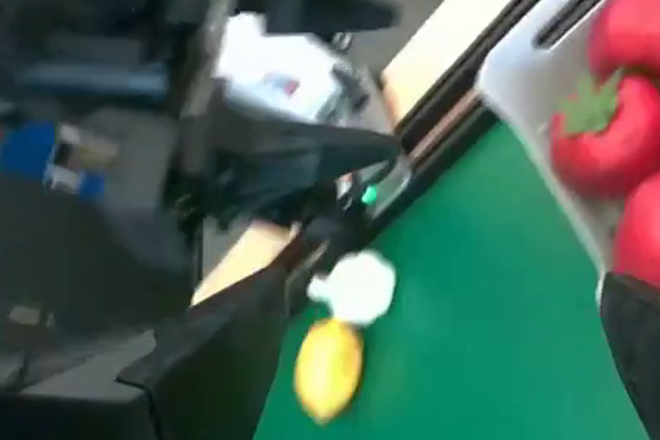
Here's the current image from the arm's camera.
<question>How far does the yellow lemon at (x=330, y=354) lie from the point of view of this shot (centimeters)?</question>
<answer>39.9</answer>
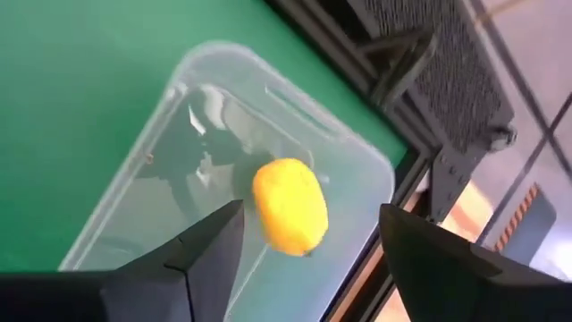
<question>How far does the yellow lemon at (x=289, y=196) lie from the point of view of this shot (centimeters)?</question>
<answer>18.0</answer>
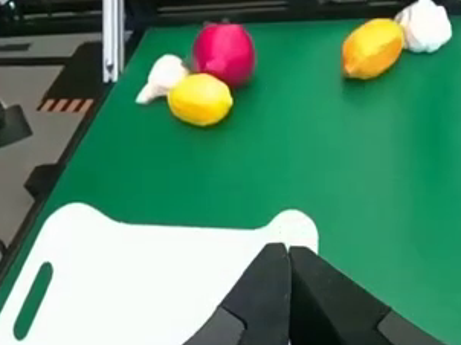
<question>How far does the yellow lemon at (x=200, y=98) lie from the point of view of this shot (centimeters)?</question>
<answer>49.0</answer>
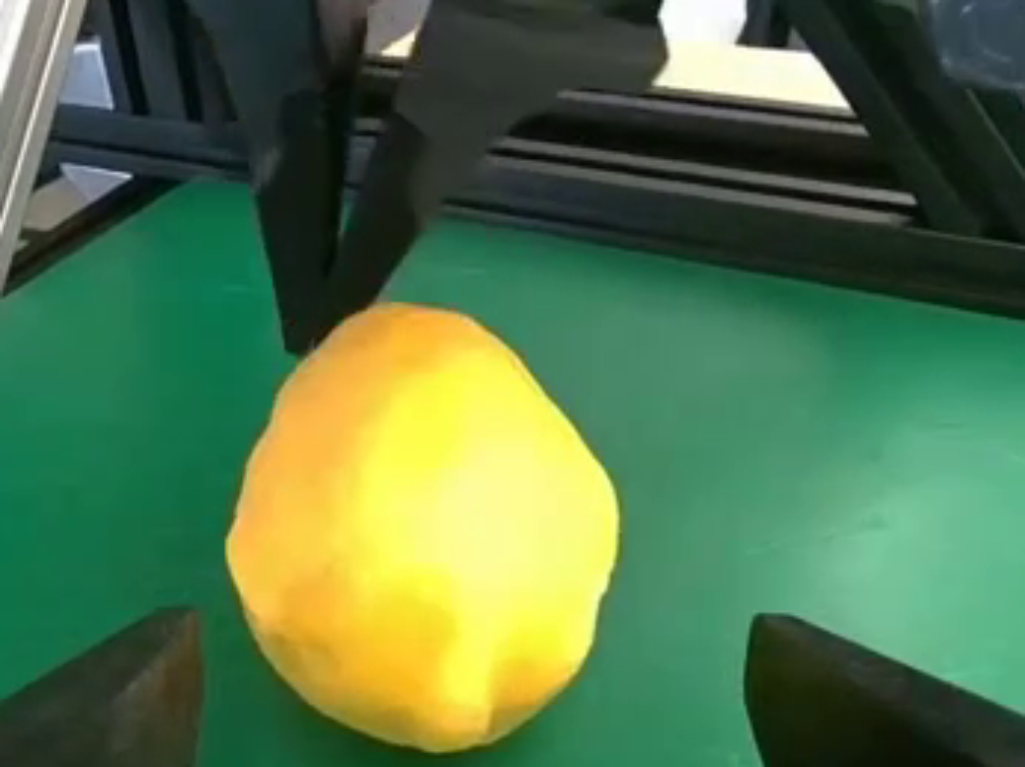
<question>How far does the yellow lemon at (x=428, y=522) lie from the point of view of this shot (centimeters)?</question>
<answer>11.1</answer>
